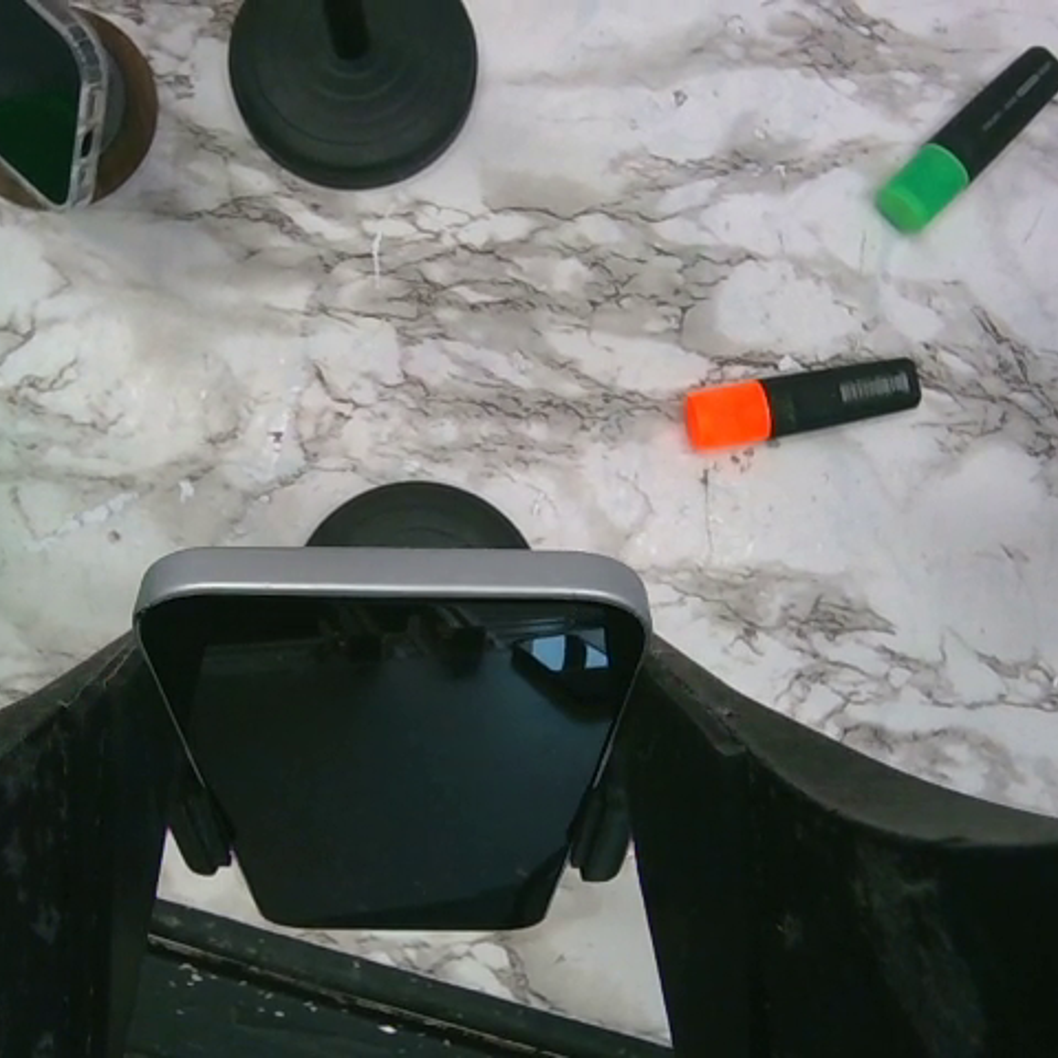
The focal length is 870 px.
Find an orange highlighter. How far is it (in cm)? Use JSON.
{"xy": [743, 413], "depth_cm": 37.7}
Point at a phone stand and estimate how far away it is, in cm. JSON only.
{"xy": [351, 89], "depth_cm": 37.8}
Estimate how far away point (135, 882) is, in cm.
11.9
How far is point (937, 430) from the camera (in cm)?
39.6
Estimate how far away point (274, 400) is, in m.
0.39
